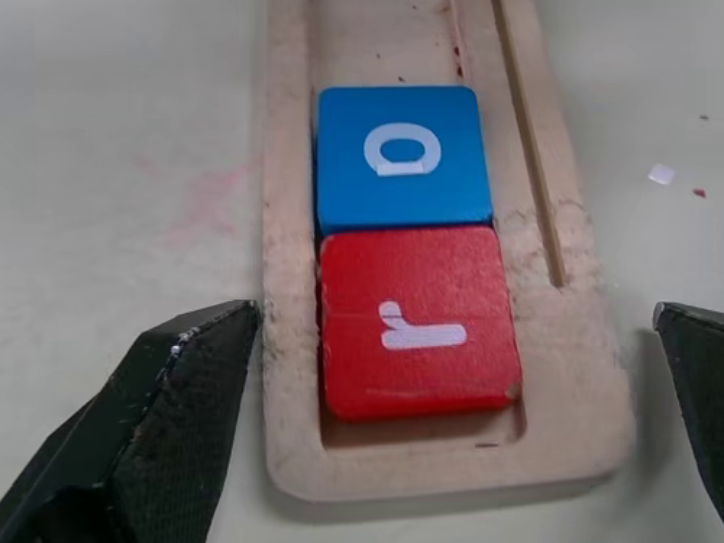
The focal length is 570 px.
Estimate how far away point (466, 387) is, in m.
0.085
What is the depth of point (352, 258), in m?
0.092
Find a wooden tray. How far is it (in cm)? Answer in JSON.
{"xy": [374, 7], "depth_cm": 12.4}
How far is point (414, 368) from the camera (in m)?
0.086
